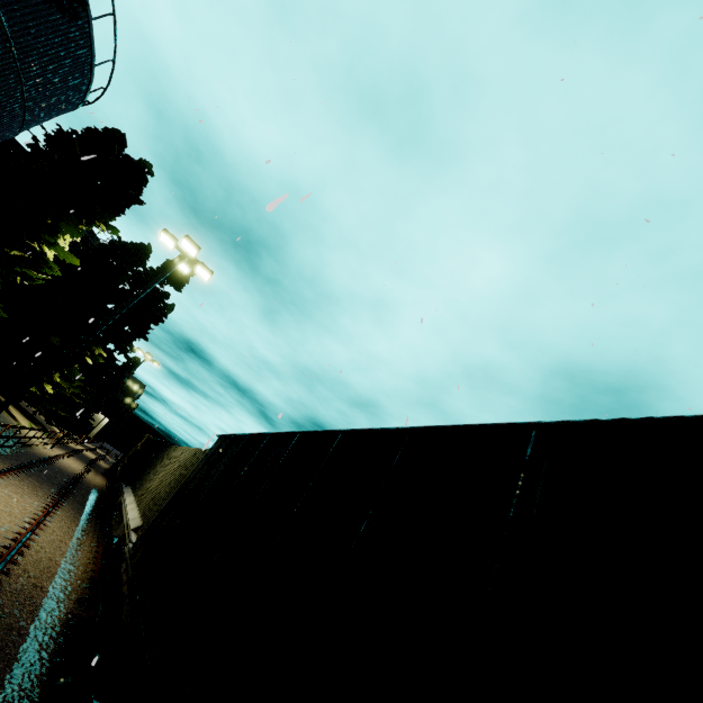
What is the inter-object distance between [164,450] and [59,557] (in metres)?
8.18

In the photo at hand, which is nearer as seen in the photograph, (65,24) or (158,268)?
(65,24)

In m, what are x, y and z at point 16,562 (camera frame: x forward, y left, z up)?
(7.54, 7.17, -4.47)

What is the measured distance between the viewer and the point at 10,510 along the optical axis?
10.4m

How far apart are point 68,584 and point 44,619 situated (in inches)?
86.2

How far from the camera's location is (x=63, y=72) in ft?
45.8

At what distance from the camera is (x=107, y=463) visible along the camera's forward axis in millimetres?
51540

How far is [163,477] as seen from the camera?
41.0 feet

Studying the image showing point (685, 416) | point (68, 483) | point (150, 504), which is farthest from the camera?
point (68, 483)

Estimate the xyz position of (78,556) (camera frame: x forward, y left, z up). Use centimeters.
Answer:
(1058, 819, -606)

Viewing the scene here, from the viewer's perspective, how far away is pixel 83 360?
2657 cm

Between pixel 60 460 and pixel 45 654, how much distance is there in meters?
25.1

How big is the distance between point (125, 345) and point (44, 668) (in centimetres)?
3641

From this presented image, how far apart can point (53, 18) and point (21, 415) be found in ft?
98.9

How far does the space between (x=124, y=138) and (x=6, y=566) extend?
90.7ft

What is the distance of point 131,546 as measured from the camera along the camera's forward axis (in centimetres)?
786

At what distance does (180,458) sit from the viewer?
42.0 ft

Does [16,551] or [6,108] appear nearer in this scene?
[16,551]

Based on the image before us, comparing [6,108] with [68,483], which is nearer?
[6,108]

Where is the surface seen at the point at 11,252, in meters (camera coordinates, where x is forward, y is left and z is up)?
(9.36, 9.03, 2.62)

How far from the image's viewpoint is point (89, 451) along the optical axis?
5020 centimetres

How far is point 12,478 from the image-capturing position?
44.3ft

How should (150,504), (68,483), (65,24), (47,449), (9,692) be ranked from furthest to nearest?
(47,449) → (68,483) → (65,24) → (150,504) → (9,692)
